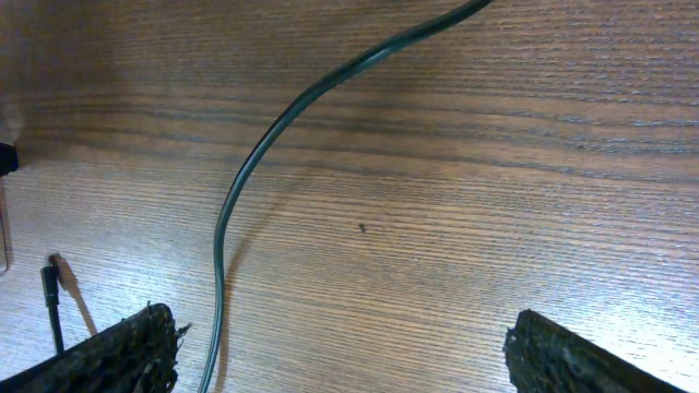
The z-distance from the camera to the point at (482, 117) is 14.8 cm.
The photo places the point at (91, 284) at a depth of 21.9 cm.
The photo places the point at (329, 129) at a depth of 16.7 cm.
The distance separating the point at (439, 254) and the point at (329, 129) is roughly 7.7 cm.
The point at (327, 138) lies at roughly 16.7 cm from the camera.
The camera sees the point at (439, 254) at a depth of 15.9 cm.
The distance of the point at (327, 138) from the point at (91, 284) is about 17.9 cm.
